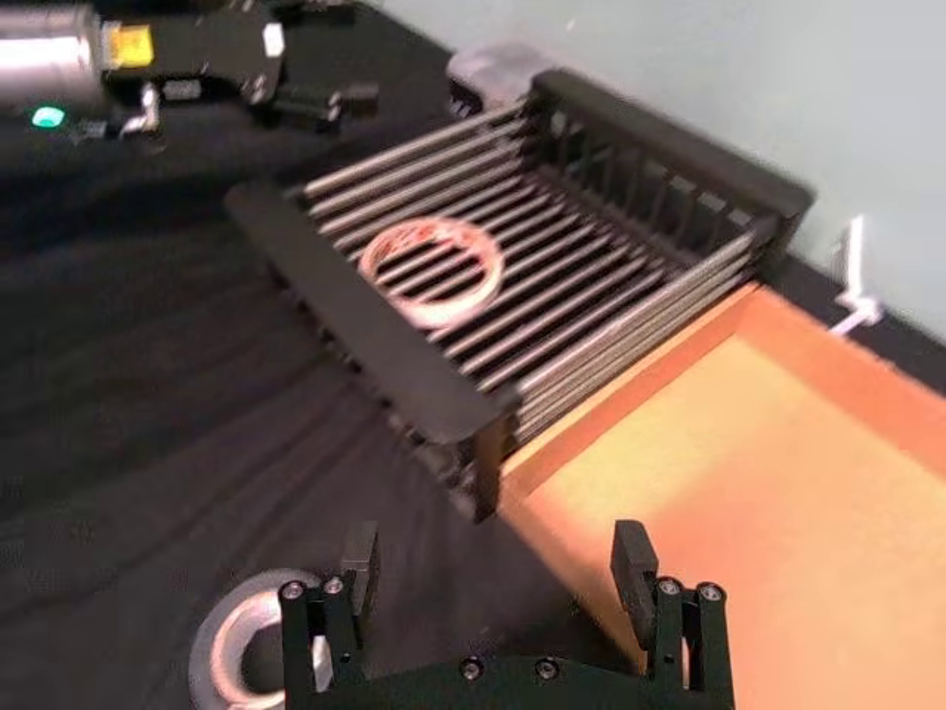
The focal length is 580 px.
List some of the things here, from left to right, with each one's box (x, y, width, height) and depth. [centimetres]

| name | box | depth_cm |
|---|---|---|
| gray tape roll | [189, 569, 130, 141] | 22.1 |
| black metal dish rack | [226, 71, 587, 448] | 42.1 |
| pink tape roll | [359, 217, 145, 113] | 40.6 |
| orange tray | [501, 285, 445, 425] | 30.9 |

